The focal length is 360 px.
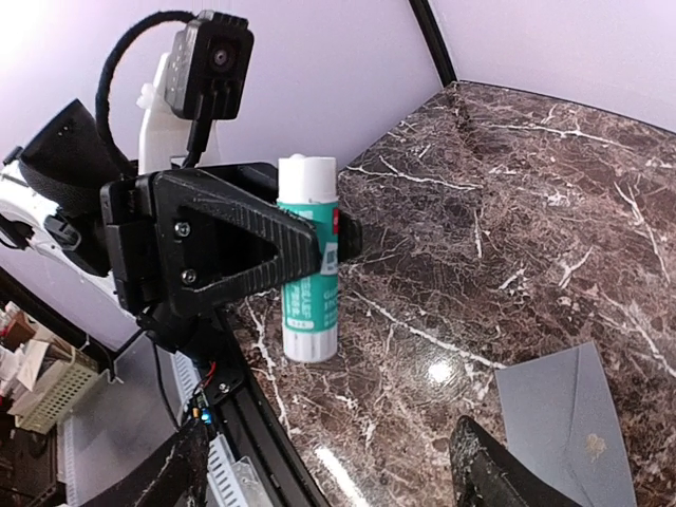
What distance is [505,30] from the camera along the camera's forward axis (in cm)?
55.3

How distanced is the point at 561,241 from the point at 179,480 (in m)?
0.448

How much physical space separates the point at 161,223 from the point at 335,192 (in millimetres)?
76

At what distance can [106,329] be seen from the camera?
0.641 meters

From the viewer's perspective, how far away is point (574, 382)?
0.275 m

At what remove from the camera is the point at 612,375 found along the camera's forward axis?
26.0 cm

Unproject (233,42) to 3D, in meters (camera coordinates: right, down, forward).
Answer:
(-0.045, -0.102, 0.151)

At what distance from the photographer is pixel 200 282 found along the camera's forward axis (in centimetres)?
15.2

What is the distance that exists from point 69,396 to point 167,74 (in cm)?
79.2

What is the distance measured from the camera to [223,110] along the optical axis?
0.165 meters

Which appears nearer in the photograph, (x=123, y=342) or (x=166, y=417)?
(x=166, y=417)

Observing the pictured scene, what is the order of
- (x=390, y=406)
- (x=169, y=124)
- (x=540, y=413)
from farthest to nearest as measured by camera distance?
(x=390, y=406) > (x=540, y=413) > (x=169, y=124)

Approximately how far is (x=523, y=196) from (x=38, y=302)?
84.4cm

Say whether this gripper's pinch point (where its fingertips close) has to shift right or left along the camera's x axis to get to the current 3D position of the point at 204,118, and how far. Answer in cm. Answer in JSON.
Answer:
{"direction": "left", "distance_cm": 6.0}

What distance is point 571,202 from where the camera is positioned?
15.86 inches

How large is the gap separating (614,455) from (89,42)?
32.89 inches

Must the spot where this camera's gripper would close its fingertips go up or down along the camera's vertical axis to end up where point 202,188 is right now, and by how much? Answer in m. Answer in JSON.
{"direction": "up", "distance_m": 0.078}

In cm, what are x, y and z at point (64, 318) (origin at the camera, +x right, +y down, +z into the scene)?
(-52.2, 12.7, 58.1)

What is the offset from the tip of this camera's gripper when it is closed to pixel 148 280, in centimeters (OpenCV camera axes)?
(-8.5, -4.0, 6.2)

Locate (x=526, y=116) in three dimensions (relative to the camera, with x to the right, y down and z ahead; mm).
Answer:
(356, -247, 552)

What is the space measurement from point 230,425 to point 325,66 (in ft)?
2.096

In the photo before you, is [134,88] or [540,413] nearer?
[540,413]

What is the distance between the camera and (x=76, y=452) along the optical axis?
52.9cm

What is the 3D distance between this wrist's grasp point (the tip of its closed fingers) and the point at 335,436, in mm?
309

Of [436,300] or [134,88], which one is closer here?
[436,300]

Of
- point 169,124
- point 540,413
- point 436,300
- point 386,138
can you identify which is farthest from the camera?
point 386,138

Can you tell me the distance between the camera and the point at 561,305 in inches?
13.11
